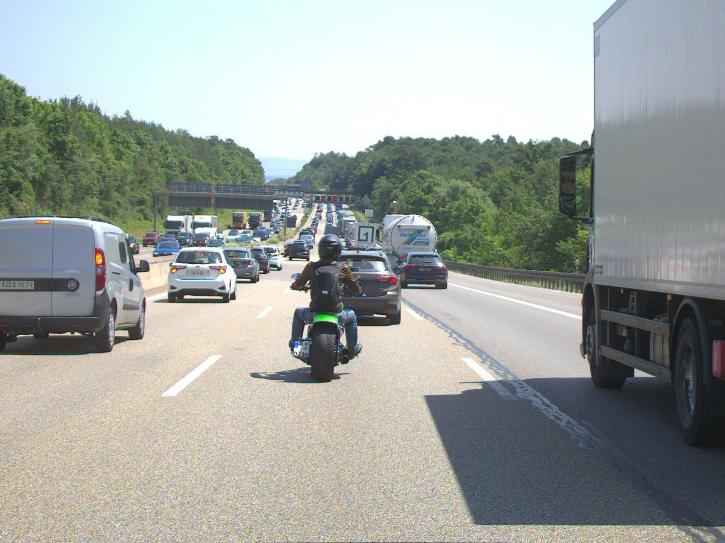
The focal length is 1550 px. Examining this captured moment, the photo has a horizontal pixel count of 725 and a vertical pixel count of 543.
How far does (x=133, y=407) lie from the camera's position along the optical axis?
1477 centimetres

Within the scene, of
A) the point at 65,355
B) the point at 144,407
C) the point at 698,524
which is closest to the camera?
the point at 698,524

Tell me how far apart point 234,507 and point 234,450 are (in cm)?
256

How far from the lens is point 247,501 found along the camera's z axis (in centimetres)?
939

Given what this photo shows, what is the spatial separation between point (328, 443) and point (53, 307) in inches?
372

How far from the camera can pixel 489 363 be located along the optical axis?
69.4 feet

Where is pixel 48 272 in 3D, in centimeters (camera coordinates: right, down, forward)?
(-418, 1, 2075)

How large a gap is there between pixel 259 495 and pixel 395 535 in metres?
1.48

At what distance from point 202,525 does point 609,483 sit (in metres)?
3.06

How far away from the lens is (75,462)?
11017 millimetres

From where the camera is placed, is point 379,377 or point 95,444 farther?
point 379,377

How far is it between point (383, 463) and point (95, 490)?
2.32 metres

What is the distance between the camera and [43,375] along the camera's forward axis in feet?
59.2

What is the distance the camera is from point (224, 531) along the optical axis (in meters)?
8.41

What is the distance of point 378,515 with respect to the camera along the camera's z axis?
29.1ft

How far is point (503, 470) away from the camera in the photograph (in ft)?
35.3

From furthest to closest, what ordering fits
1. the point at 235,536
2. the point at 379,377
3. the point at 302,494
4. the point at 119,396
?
the point at 379,377 → the point at 119,396 → the point at 302,494 → the point at 235,536

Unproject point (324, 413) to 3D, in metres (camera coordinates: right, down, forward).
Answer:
(-0.35, 1.31, 14.43)

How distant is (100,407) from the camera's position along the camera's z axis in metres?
14.6

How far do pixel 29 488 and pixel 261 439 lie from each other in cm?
301

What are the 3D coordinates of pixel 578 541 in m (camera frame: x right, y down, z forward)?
(1.14, 1.42, 8.19)

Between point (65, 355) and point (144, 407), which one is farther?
point (65, 355)

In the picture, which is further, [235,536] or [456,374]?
[456,374]
